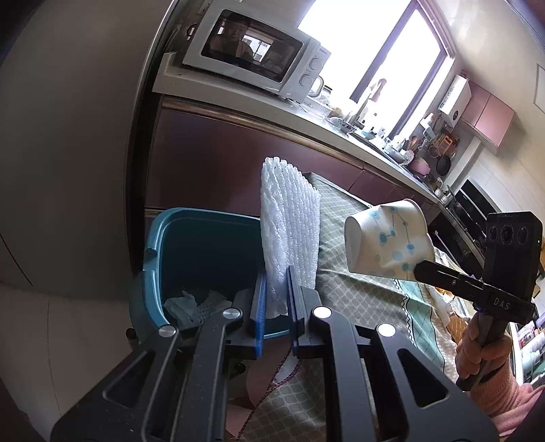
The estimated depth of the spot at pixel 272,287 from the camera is 117mm.
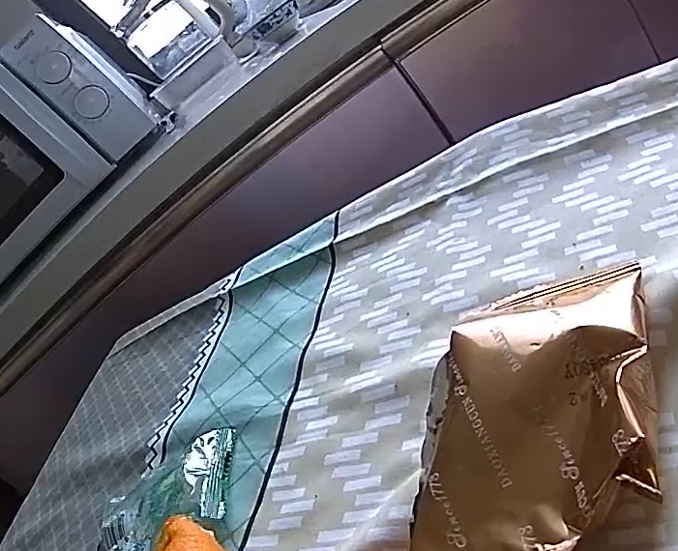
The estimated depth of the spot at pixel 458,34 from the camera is 626mm.
